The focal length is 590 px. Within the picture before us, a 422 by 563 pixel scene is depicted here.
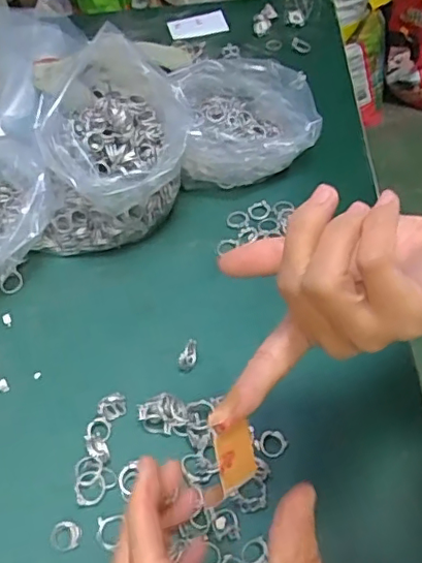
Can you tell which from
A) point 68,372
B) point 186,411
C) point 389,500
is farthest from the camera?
point 68,372

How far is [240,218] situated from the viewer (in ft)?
1.838

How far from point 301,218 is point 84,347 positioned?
0.301 metres

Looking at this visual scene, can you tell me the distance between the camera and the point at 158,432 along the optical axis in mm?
434

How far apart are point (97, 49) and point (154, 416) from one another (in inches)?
17.11

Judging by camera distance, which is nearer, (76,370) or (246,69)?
(76,370)

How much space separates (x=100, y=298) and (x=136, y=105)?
0.587ft

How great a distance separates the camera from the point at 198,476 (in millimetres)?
408

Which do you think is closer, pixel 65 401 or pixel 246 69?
pixel 65 401

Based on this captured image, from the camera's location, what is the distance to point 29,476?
42.7 cm

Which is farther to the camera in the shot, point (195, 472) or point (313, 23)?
point (313, 23)

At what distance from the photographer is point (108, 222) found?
0.517 m

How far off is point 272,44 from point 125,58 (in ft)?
0.653

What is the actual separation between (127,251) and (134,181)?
8.6 centimetres

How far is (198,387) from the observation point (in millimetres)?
461

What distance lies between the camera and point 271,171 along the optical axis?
57.9cm

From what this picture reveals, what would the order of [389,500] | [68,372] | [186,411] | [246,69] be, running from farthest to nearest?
[246,69] → [68,372] → [186,411] → [389,500]

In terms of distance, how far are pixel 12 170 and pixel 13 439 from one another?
245 mm

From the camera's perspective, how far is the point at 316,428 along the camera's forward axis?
0.393 metres

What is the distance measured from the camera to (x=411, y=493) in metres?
0.383

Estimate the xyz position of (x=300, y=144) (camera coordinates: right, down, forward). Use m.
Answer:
(0.086, -0.132, 0.566)

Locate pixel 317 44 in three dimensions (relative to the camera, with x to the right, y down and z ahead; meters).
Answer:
(0.133, -0.295, 0.733)

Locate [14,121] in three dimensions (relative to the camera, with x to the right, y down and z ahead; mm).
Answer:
(-221, -180, 668)
